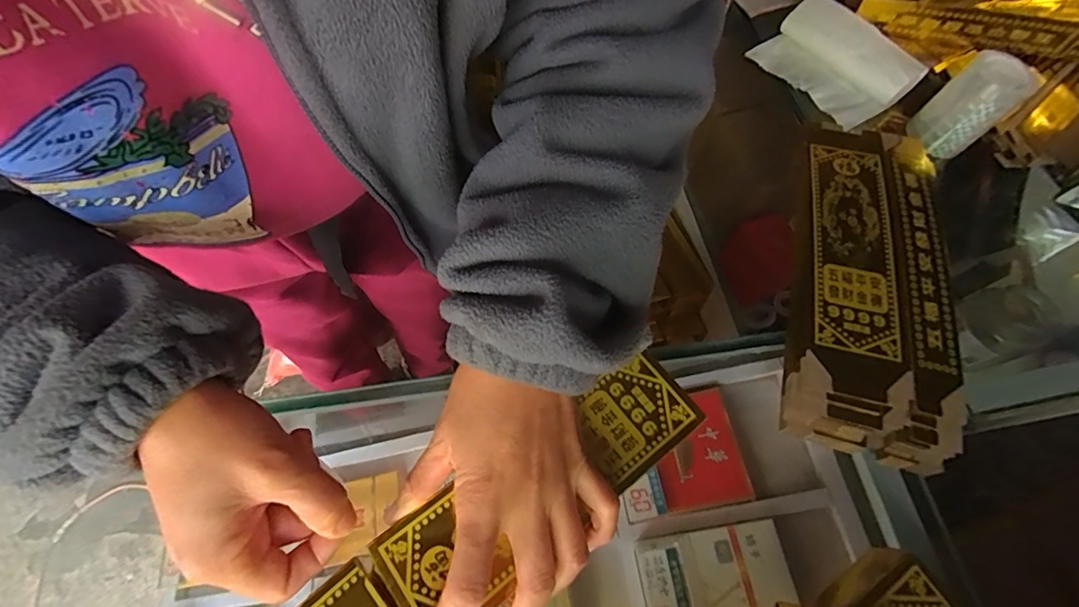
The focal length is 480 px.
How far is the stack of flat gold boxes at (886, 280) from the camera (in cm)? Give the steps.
Edges: (879, 134), (846, 453)
Actual size ~ 23.4 cm
Apparent size = sqrt((879 - 846)**2 + (453 - 134)**2) = 321 px
Distance from the camera = focal length * actual size / apparent size = 480 * 23.4 / 321 = 35.0 cm
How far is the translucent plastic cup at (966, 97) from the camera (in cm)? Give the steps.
Edges: (927, 152), (1021, 61)
Actual size ~ 11.1 cm
Apparent size = sqrt((1021 - 927)**2 + (152 - 61)**2) = 131 px
Distance from the camera = focal length * actual size / apparent size = 480 * 11.1 / 131 = 40.7 cm
